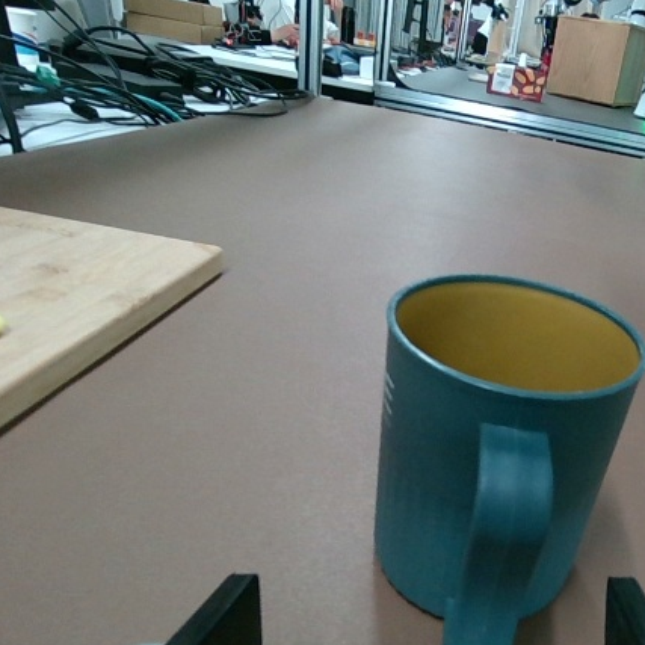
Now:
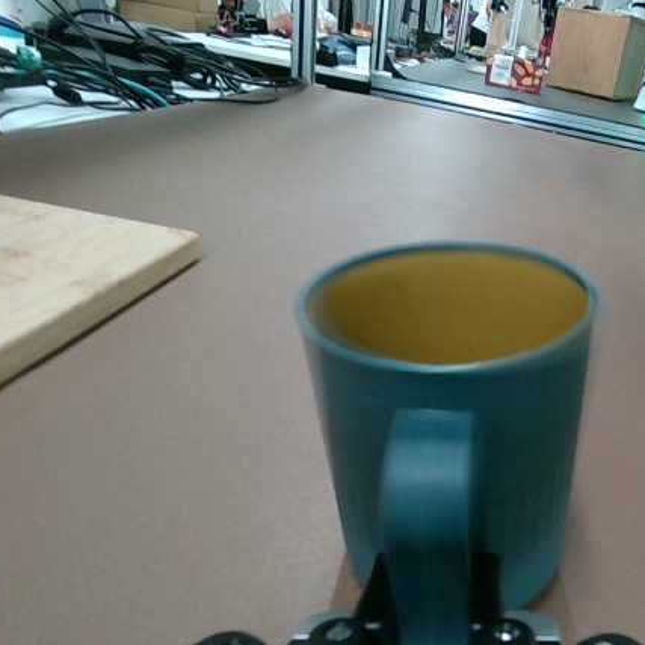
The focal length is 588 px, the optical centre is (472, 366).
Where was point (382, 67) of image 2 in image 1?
[386, 77]
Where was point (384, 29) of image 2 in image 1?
[387, 39]
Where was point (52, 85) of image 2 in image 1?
[69, 102]
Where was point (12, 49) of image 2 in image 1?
[31, 67]
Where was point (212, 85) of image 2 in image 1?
[221, 98]
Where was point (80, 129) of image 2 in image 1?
[100, 145]
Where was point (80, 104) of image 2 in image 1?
[98, 121]
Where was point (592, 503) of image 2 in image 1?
[604, 501]
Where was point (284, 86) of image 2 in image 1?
[292, 99]
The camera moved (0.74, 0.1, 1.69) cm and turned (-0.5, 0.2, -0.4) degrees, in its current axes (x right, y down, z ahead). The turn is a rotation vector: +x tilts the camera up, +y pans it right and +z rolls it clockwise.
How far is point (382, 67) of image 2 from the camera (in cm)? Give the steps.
Same point in image 1: (386, 77)
Lens distortion: small
With the camera's turn undone = (386, 77) rotated by (0.5, -0.2, 0.4) degrees = (386, 70)
Disparity in x = 386 - 382 = 4 px, too small to triangulate
Estimated depth ≈ 184.5 cm
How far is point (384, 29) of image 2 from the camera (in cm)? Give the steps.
Same point in image 1: (387, 39)
Lens distortion: small
With the camera's turn undone = (387, 39) rotated by (0.5, -0.2, 0.4) degrees = (387, 31)
Disparity in x = 387 - 384 = 3 px, too small to triangulate
Estimated depth ≈ 179.4 cm
